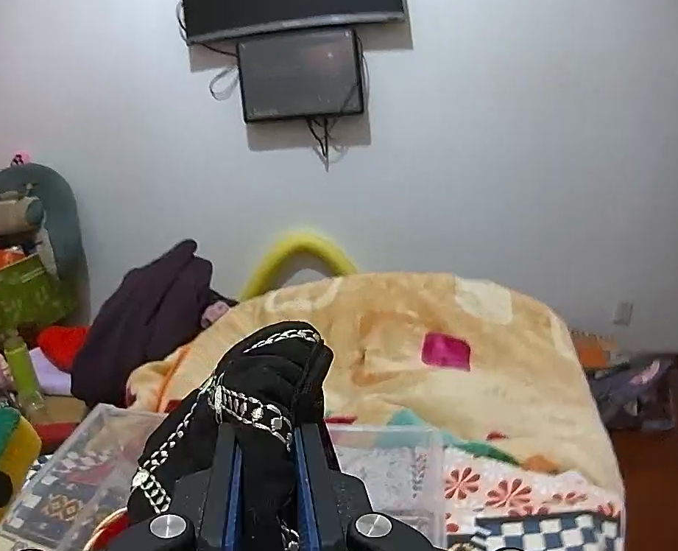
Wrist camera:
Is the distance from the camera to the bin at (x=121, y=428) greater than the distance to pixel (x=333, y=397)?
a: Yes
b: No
b
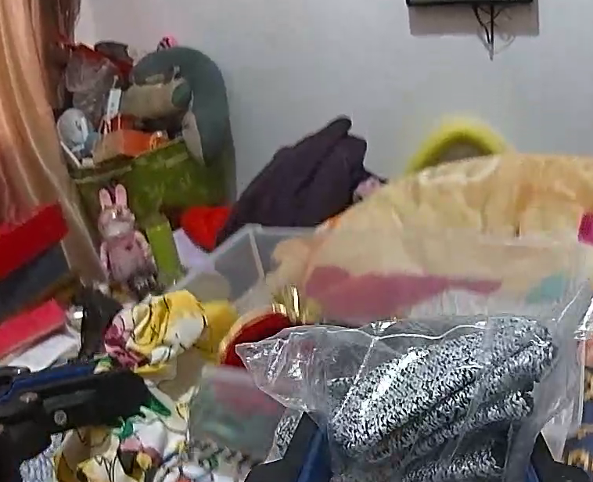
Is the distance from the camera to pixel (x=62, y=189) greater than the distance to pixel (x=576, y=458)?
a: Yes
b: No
a
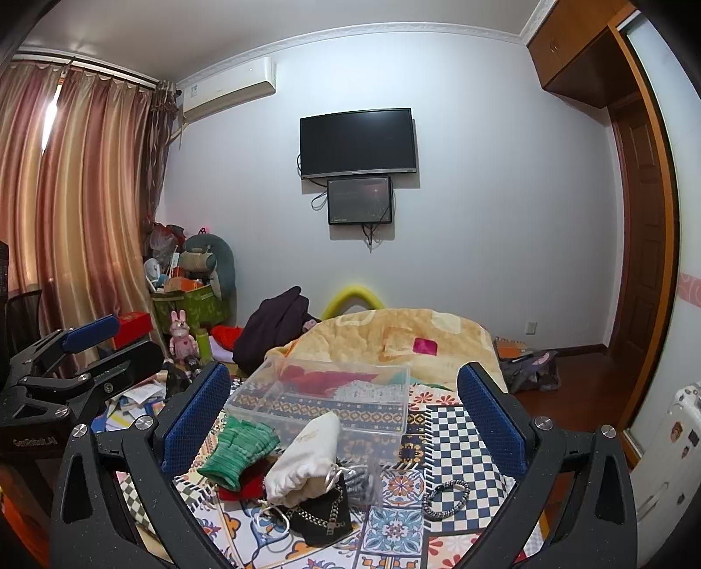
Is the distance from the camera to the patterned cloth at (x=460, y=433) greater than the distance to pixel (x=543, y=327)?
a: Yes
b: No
b
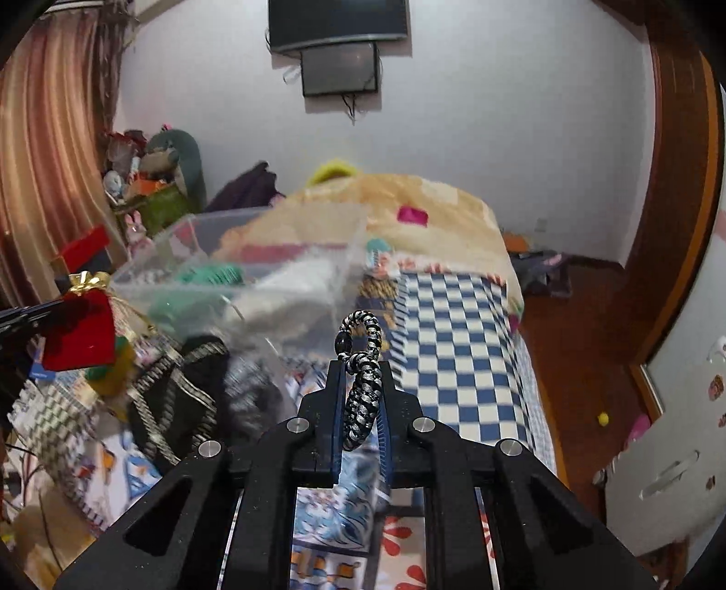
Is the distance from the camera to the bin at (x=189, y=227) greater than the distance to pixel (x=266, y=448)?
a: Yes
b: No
a
